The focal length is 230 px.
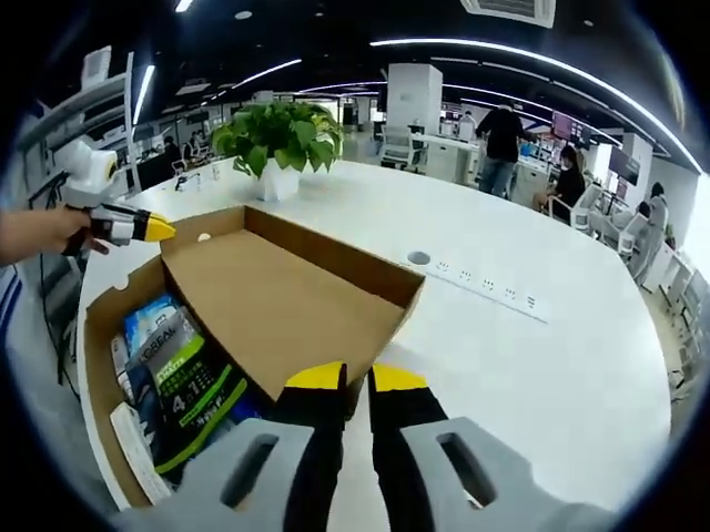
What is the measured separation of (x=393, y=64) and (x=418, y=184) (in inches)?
214.80

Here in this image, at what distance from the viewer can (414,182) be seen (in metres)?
0.795

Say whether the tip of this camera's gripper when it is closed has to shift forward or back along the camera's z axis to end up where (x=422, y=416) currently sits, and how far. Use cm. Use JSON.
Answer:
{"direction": "back", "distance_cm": 6.2}

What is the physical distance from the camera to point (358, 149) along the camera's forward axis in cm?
468.6

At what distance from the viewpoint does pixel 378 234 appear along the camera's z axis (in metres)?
0.466

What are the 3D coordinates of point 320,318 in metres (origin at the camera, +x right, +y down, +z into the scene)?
(-0.030, 0.047, 0.189)

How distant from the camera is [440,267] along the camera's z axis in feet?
1.233

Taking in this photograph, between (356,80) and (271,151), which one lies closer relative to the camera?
(271,151)

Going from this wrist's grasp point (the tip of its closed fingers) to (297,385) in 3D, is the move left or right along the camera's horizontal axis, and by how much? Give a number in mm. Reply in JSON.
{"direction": "left", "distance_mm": 36}

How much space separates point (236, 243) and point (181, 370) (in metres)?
0.188

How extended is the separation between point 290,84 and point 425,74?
3.681 metres

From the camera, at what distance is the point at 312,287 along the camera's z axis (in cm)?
22.4

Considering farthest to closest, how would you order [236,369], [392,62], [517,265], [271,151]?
[392,62]
[271,151]
[517,265]
[236,369]

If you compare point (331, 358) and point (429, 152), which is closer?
point (331, 358)

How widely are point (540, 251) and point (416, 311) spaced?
0.400 m

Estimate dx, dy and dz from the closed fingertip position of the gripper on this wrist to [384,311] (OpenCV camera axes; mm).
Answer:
(14, -10, 78)

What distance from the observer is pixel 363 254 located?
225mm

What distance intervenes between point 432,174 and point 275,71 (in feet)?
16.096

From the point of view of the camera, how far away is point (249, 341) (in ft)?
0.508

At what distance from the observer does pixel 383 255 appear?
1.319ft

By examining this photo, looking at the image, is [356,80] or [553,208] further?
[356,80]

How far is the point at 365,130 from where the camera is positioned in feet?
17.256

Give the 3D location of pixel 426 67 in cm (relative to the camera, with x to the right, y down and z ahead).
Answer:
(158.7, -438.2, 369.5)

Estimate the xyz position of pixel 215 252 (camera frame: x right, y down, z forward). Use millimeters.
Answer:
(-181, -13, 264)

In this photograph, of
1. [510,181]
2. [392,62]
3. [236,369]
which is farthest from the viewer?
[392,62]

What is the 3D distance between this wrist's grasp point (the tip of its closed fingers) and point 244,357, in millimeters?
91

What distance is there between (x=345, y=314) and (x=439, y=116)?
613.6cm
